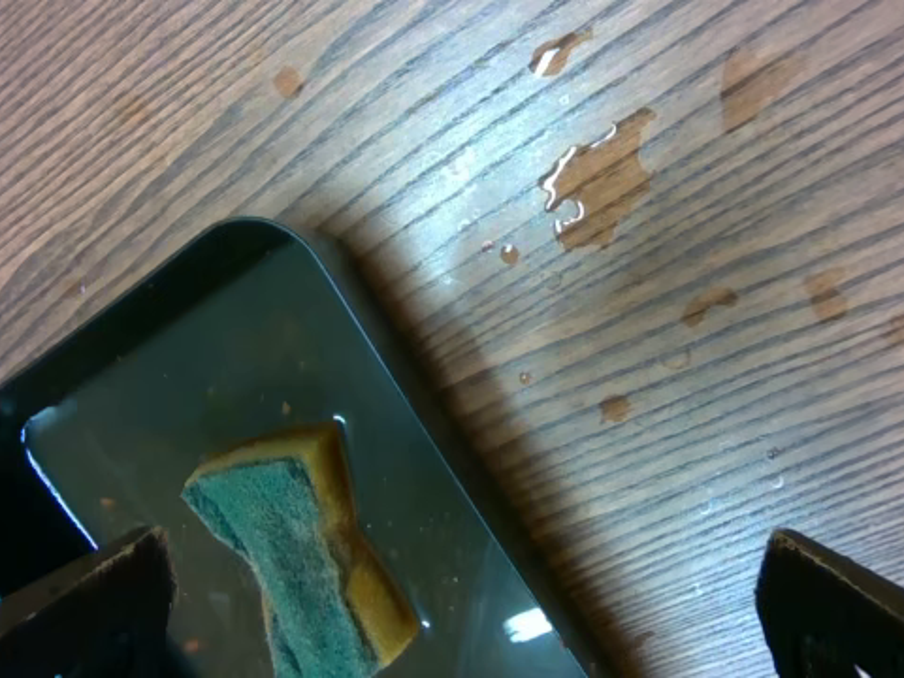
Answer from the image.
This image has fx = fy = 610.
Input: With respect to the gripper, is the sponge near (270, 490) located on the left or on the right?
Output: left
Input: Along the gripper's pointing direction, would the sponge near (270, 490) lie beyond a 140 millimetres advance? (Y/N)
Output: N
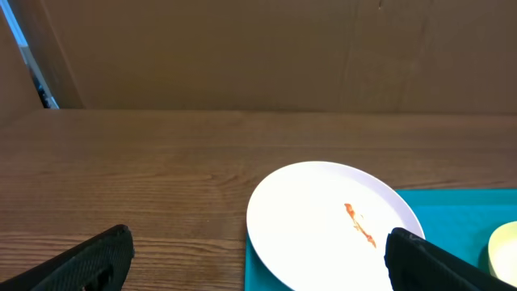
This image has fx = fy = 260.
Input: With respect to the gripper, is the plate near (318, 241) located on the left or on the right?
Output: right
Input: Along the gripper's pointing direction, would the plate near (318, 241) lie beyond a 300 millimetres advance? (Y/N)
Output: N
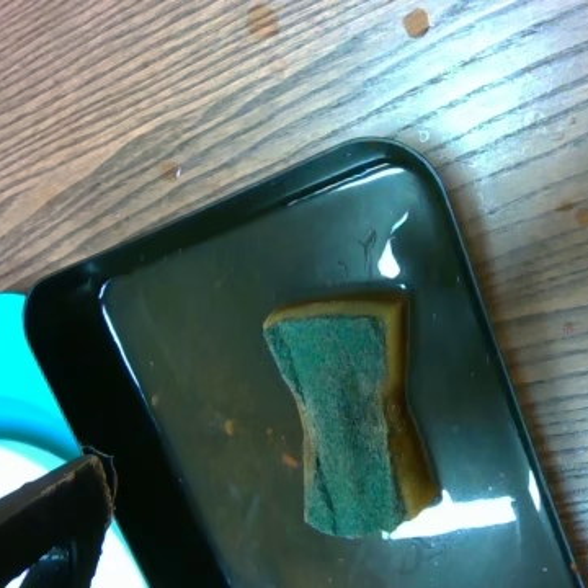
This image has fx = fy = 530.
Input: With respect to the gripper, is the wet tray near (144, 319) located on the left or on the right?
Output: left
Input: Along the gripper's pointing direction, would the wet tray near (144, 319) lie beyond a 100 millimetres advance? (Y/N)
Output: Y
